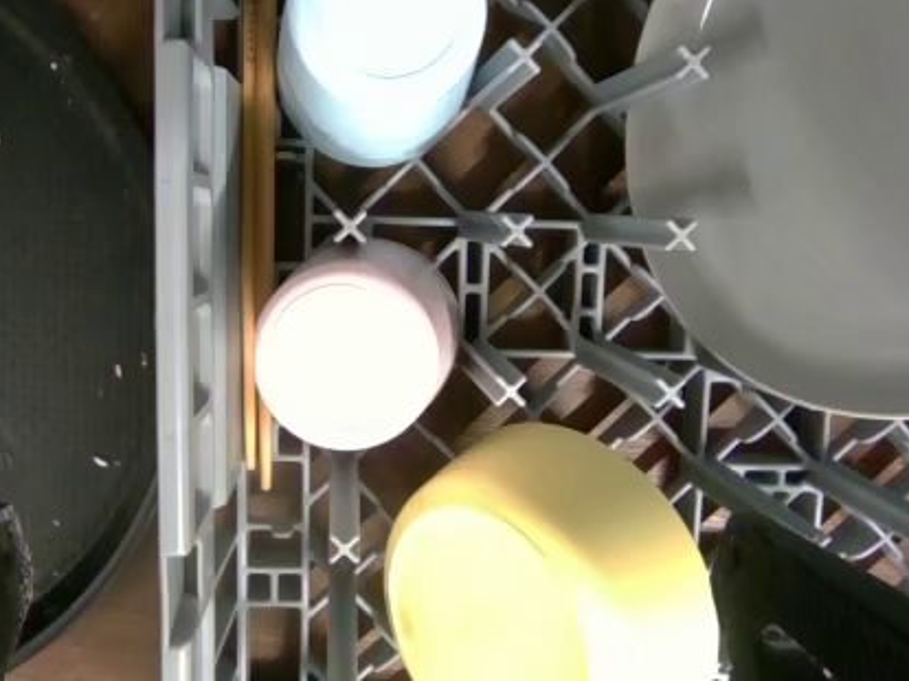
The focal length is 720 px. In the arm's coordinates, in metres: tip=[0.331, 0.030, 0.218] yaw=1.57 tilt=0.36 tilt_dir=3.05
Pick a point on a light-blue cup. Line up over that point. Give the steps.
Light-blue cup: at (378, 34)
Where the gripper would land: (348, 373)
Offset right in the picture ≈ 0.008 m
Offset up in the picture ≈ 0.098 m
Picture right, in the arm's axes = (cos(yaw), sin(yaw)) = (cos(1.57), sin(1.57)) = (0.001, 1.000)
Picture up, in the arm's axes = (-sin(yaw), cos(yaw)) = (-1.000, 0.001)
Move = offset right × picture right + offset up × picture up = 0.008 × (0.001, 1.000) + 0.098 × (-1.000, 0.001) = (-0.098, 0.008) m
Goal = tip + move = (0.331, 0.030) + (-0.098, 0.008) = (0.233, 0.038) m
Length of the move = √((-0.098)² + 0.008²) = 0.098 m
Lined up already (within 0.02 m)? 0.098 ≥ 0.02, so no
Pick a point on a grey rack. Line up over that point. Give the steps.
Grey rack: at (181, 220)
Where the gripper would land: (348, 373)
Offset right in the picture ≈ -0.051 m
Offset up in the picture ≈ 0.045 m
Picture right, in the arm's axes = (cos(yaw), sin(yaw)) = (cos(1.57), sin(1.57)) = (0.001, 1.000)
Picture up, in the arm's axes = (-sin(yaw), cos(yaw)) = (-1.000, 0.001)
Move = offset right × picture right + offset up × picture up = -0.051 × (0.001, 1.000) + 0.045 × (-1.000, 0.001) = (-0.045, -0.051) m
Goal = tip + move = (0.331, 0.030) + (-0.045, -0.051) = (0.286, -0.021) m
Length of the move = √((-0.045)² + (-0.051)²) = 0.068 m
Lined up already (within 0.02 m)? 0.068 ≥ 0.02, so no
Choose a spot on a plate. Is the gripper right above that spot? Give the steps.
Plate: at (861, 152)
Where the gripper would land: (348, 373)
Offset right in the picture ≈ 0.163 m
Offset up in the picture ≈ 0.068 m
Picture right, in the arm's axes = (cos(yaw), sin(yaw)) = (cos(1.57), sin(1.57)) = (0.001, 1.000)
Picture up, in the arm's axes = (-sin(yaw), cos(yaw)) = (-1.000, 0.001)
Move = offset right × picture right + offset up × picture up = 0.163 × (0.001, 1.000) + 0.068 × (-1.000, 0.001) = (-0.068, 0.163) m
Goal = tip + move = (0.331, 0.030) + (-0.068, 0.163) = (0.263, 0.193) m
Length of the move = √((-0.068)² + 0.163²) = 0.177 m
Lined up (within 0.02 m)? 0.177 ≥ 0.02, so no
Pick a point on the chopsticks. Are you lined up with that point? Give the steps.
Chopsticks: at (257, 176)
Where the gripper would land: (348, 373)
Offset right in the picture ≈ -0.036 m
Offset up in the picture ≈ 0.064 m
Picture right, in the arm's axes = (cos(yaw), sin(yaw)) = (cos(1.57), sin(1.57)) = (0.001, 1.000)
Picture up, in the arm's axes = (-sin(yaw), cos(yaw)) = (-1.000, 0.001)
Move = offset right × picture right + offset up × picture up = -0.036 × (0.001, 1.000) + 0.064 × (-1.000, 0.001) = (-0.064, -0.036) m
Goal = tip + move = (0.331, 0.030) + (-0.064, -0.036) = (0.267, -0.006) m
Length of the move = √((-0.064)² + (-0.036)²) = 0.073 m
Lined up (within 0.02 m)? 0.073 ≥ 0.02, so no
